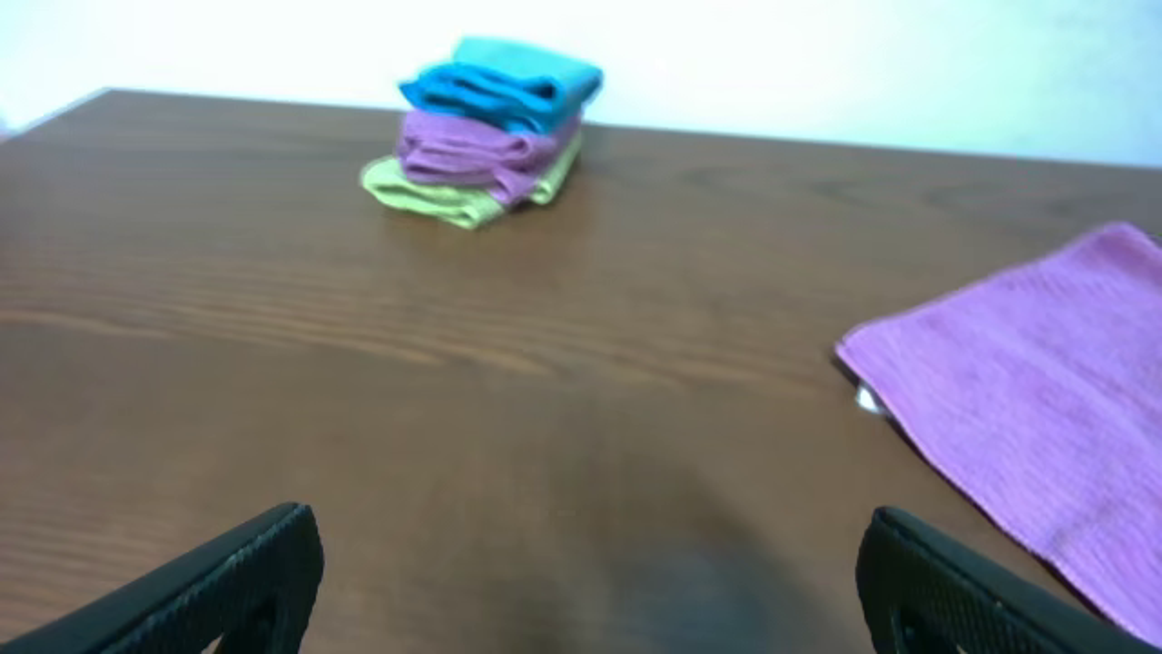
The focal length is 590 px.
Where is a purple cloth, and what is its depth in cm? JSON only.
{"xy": [454, 151], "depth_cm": 42.2}
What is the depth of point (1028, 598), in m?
0.065
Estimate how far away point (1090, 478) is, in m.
0.289
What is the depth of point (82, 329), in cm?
33.5
